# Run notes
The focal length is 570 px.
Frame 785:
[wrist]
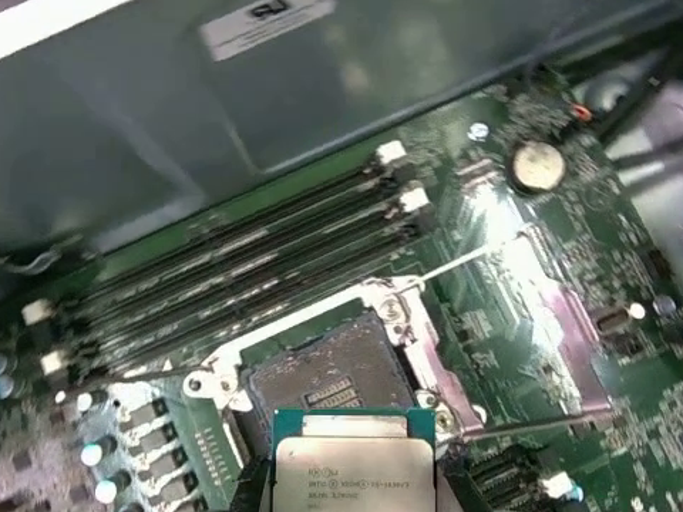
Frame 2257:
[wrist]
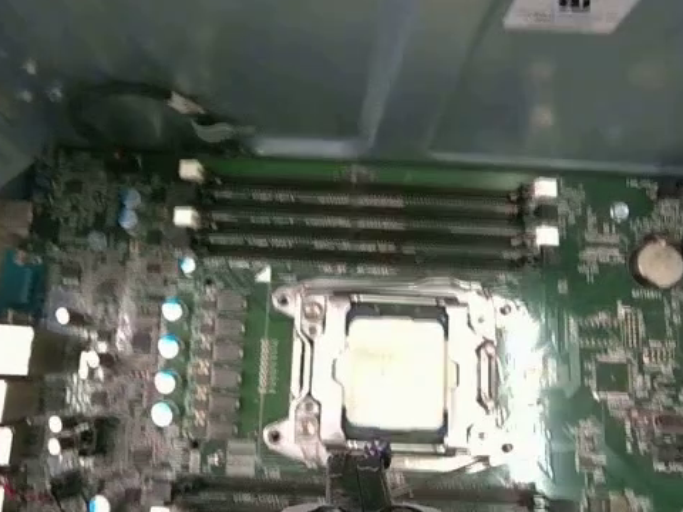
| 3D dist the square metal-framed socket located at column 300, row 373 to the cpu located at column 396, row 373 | 3.9 centimeters. |
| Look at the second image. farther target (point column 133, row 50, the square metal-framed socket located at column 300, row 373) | The square metal-framed socket located at column 300, row 373. |
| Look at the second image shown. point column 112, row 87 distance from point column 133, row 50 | 2.1 centimeters. |
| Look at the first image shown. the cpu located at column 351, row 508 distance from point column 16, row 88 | 13.0 centimeters. |
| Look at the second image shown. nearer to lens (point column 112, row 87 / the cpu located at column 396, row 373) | Point column 112, row 87. |
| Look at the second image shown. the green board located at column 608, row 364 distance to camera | 24.3 centimeters. |
